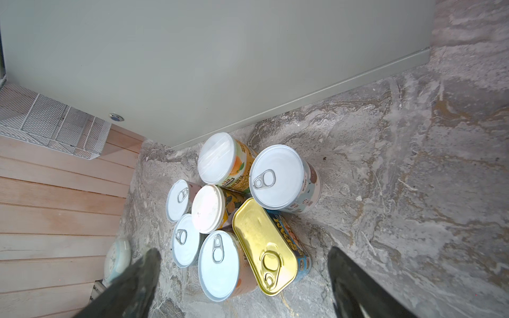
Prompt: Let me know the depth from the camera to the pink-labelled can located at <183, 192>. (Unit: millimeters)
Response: Around 333 mm.

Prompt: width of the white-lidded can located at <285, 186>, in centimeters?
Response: I'd estimate 9.0 cm.

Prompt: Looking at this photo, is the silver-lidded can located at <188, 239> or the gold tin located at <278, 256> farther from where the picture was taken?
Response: The farther one is the silver-lidded can.

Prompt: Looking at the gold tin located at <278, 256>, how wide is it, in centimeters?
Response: Probably around 6.3 cm.

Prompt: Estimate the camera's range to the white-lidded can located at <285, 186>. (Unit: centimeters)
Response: Roughly 20.4 cm from the viewpoint.

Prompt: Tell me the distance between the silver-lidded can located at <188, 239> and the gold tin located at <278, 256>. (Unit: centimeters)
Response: I'd say 15.4 cm.

